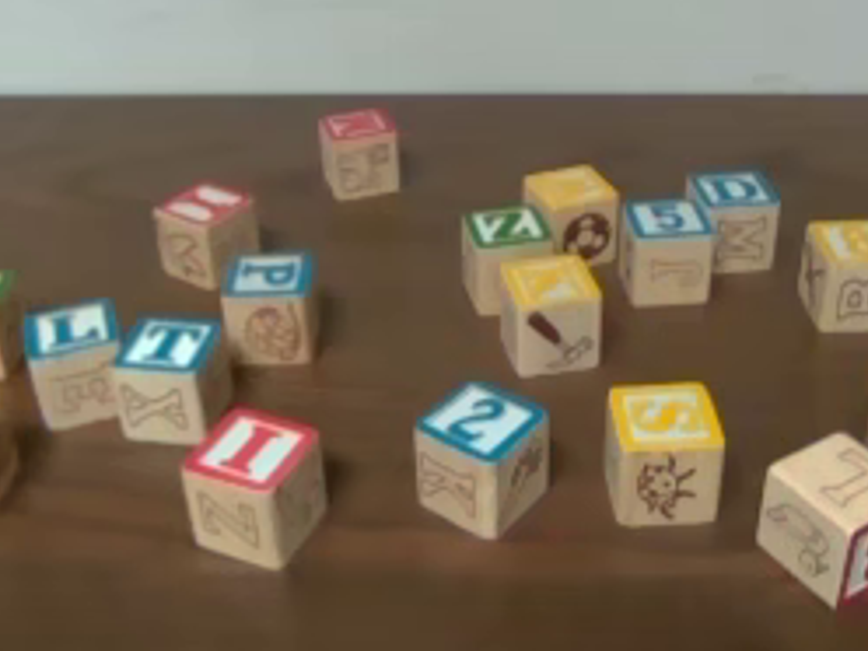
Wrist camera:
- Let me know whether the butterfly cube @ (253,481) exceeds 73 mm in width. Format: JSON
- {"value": false}
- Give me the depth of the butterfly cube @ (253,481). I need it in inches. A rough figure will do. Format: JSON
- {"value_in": 12}
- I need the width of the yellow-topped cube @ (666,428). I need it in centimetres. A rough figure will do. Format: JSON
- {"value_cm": 3}
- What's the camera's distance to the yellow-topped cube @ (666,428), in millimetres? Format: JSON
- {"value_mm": 327}
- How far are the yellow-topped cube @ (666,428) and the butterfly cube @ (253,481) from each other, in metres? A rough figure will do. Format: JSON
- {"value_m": 0.12}
